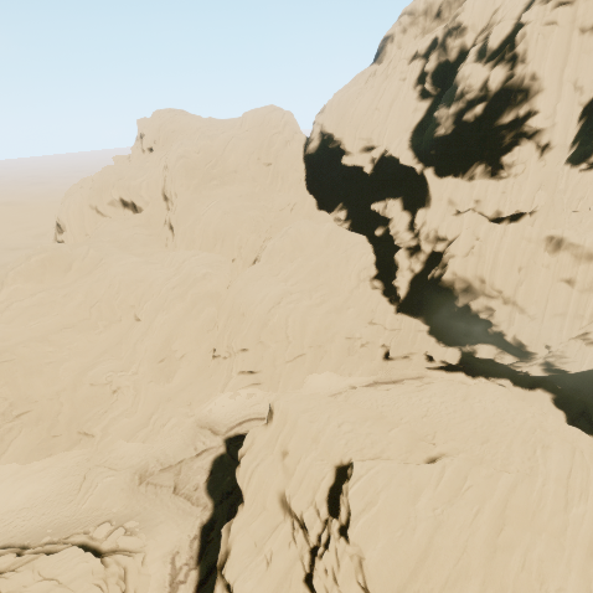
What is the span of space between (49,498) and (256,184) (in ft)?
144

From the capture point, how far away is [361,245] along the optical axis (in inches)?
1946

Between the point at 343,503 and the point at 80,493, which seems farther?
the point at 80,493

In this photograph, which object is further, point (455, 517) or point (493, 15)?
point (493, 15)

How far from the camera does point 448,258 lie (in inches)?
1519

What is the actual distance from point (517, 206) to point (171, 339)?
35.9m

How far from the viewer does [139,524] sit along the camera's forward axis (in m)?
29.6

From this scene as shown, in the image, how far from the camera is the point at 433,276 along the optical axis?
133ft

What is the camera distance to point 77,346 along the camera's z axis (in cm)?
3962

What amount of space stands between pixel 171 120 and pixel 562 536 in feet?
229

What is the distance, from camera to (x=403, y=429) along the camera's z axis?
2378 centimetres

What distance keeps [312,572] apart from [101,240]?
45065mm

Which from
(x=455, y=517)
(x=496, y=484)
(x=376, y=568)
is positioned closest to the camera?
(x=376, y=568)

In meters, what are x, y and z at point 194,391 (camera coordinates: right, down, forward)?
(-10.62, 9.94, 41.69)

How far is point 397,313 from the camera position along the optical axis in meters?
45.6

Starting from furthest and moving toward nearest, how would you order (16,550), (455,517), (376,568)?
(16,550), (455,517), (376,568)

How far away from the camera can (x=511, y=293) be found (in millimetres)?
36725

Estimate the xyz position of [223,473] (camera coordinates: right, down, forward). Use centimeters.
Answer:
(-618, 1521, 3399)

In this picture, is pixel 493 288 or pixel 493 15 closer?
pixel 493 288

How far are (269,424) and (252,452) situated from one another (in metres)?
1.91

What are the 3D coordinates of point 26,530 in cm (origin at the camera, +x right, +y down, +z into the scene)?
(-2070, 1802, 3095)

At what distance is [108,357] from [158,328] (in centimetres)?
563

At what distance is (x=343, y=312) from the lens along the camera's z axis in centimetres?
4699
